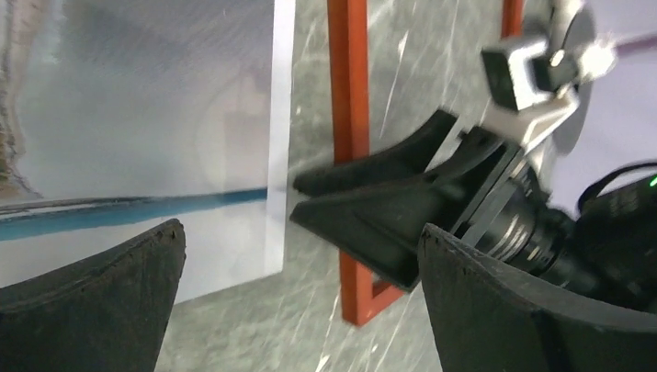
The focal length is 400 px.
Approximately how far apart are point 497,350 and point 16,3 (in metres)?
0.20

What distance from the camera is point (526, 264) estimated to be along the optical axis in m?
0.25

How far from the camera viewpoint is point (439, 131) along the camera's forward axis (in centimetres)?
27.6

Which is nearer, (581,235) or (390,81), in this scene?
(581,235)

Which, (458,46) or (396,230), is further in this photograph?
(458,46)

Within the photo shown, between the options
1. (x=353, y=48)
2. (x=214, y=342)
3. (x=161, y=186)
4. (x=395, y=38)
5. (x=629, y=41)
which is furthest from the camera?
(x=629, y=41)

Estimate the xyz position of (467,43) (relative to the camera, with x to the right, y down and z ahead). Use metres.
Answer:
(0.154, -0.158, 0.441)

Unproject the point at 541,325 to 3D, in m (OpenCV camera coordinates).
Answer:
(0.036, 0.024, 0.068)

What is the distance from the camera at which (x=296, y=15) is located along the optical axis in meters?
0.26

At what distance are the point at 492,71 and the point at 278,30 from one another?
0.14 meters

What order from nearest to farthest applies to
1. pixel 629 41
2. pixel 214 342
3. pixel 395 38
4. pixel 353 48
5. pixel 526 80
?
pixel 526 80 < pixel 214 342 < pixel 353 48 < pixel 395 38 < pixel 629 41

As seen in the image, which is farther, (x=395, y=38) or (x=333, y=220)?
(x=395, y=38)

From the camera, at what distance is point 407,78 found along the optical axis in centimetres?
36.7

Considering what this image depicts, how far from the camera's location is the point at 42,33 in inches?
6.27

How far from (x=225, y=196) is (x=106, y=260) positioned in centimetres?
14.3

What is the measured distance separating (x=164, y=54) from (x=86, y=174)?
2.77 inches

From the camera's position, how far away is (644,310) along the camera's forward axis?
23.3 cm

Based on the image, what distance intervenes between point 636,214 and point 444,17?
0.861 feet

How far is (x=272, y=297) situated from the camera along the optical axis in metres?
0.29

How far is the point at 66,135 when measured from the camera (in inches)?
6.78

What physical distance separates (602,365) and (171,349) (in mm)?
234

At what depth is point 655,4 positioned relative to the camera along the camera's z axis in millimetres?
626

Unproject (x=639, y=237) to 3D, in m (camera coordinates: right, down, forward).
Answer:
(0.164, 0.027, 0.213)
